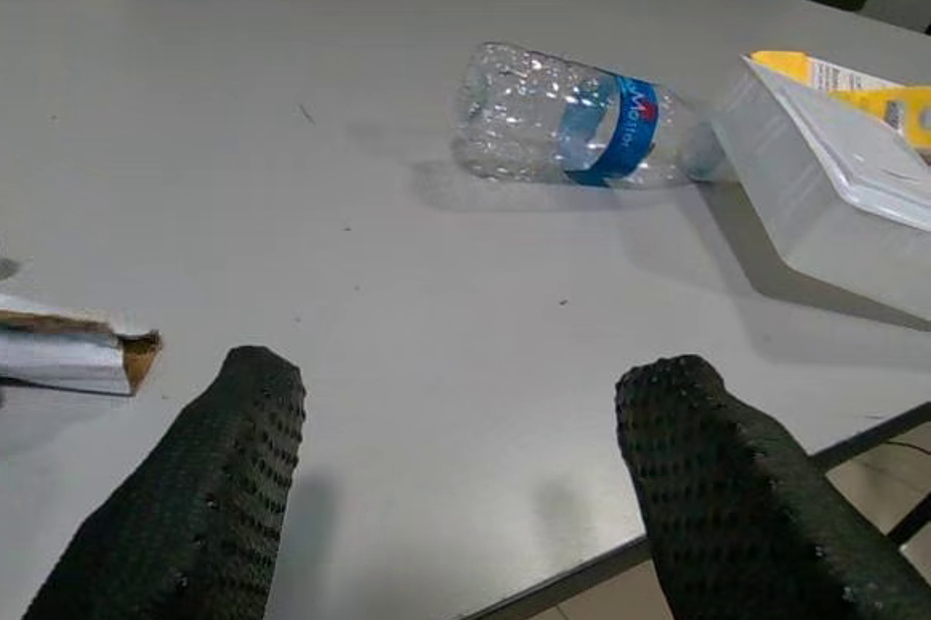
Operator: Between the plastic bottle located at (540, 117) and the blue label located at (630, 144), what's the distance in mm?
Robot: 46
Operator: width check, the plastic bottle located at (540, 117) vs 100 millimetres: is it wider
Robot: no
